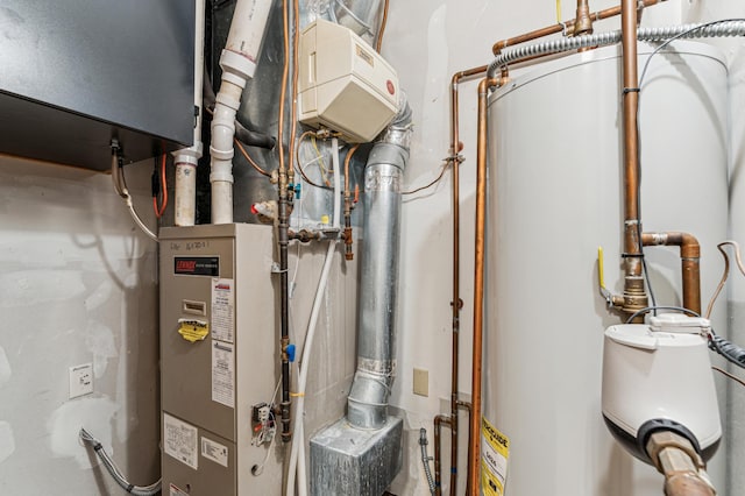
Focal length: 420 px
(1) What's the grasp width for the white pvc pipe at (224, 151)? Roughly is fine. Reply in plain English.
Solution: Looks like 7 centimeters.
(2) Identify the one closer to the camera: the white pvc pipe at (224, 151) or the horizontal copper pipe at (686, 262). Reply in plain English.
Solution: The horizontal copper pipe is closest.
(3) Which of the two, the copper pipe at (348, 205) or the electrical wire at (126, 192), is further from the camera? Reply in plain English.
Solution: The copper pipe lies farther out.
